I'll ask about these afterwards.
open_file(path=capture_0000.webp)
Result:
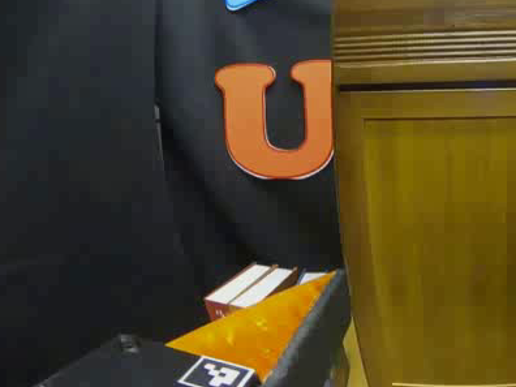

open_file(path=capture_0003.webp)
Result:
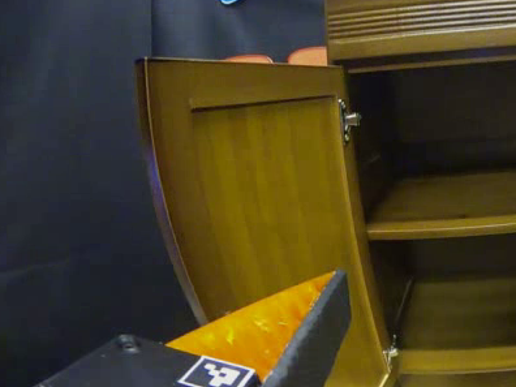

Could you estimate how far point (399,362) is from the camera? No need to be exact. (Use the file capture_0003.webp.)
23 inches

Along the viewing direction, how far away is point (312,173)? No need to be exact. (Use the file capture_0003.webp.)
16 inches

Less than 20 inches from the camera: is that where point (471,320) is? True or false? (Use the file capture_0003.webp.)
False

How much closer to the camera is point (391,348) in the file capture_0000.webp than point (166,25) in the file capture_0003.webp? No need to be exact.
19 inches

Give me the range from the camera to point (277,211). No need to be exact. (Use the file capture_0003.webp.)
14 inches

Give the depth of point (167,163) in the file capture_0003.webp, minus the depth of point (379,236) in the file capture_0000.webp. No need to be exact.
-9 inches

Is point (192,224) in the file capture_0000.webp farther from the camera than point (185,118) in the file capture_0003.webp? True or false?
True

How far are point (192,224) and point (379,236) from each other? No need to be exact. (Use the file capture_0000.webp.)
29 inches

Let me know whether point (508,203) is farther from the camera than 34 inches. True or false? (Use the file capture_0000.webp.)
False

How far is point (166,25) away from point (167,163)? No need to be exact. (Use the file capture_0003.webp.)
36 inches

